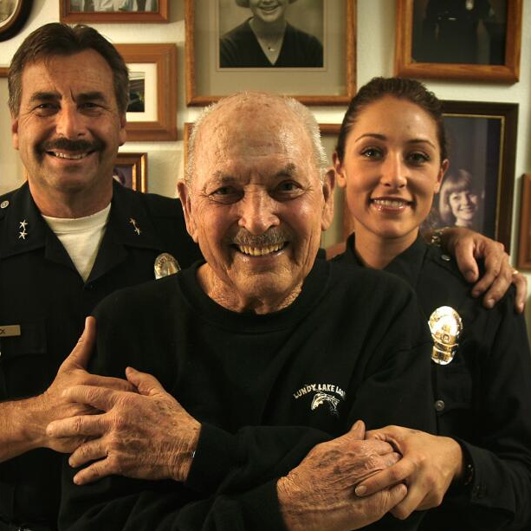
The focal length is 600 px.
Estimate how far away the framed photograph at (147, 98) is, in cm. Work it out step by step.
Endpoints: (147, 43), (147, 142)
Actual size ≈ 35.0 cm
Apparent size = 142 - 43 = 99 px
Distance = focal length × actual size / apparent size = 600 × 35.0 / 99 = 212.1 cm
